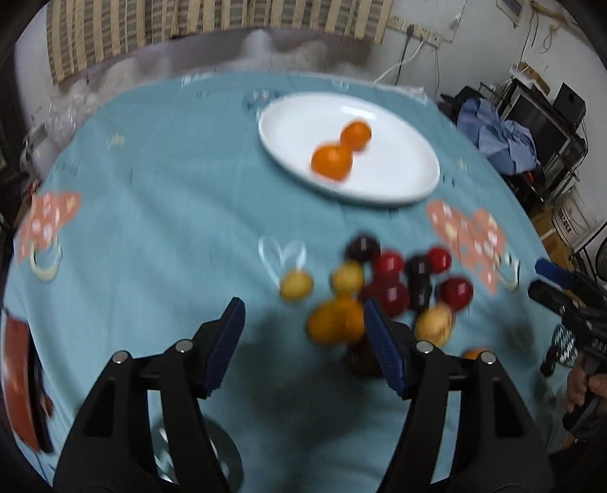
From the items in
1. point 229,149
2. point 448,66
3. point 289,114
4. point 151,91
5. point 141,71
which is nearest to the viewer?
point 229,149

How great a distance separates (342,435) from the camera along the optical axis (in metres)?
0.13

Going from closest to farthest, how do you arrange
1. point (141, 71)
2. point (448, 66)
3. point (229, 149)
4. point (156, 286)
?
point (156, 286)
point (229, 149)
point (141, 71)
point (448, 66)

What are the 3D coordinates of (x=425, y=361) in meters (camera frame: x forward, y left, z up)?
(0.064, -0.042, -0.041)

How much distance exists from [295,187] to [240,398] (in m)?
0.21

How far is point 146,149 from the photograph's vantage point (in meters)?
0.25

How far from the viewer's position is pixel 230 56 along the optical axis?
27.72 inches

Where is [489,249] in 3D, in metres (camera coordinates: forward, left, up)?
(0.244, -0.255, -0.012)

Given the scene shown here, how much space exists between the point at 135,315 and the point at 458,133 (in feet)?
2.16

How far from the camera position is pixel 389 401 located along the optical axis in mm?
143

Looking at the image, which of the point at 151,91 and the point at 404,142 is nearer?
the point at 404,142

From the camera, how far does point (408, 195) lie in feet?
0.74

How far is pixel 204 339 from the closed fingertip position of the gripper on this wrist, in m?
0.07

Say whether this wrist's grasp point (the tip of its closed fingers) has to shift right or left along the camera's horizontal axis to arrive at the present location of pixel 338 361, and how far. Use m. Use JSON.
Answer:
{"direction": "right", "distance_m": 0.027}

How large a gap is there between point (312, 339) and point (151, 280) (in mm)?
144

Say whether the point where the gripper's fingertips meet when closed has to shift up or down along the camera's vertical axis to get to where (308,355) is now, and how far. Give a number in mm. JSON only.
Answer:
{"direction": "down", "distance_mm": 52}

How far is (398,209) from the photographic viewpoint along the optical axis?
10.03 inches

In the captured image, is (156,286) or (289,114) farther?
(289,114)

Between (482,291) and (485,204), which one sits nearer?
(482,291)

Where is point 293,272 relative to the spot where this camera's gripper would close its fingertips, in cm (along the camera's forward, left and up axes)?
(4.9, 0.8, 1.0)

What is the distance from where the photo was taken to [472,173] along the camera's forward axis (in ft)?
1.09

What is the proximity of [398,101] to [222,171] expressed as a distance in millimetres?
452

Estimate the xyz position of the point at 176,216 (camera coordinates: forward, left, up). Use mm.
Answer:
(207, 126, 24)

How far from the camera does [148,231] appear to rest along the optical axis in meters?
0.19

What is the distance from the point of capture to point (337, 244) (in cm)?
21.8

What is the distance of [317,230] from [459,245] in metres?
0.18

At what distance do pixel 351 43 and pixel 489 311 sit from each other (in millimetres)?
1089
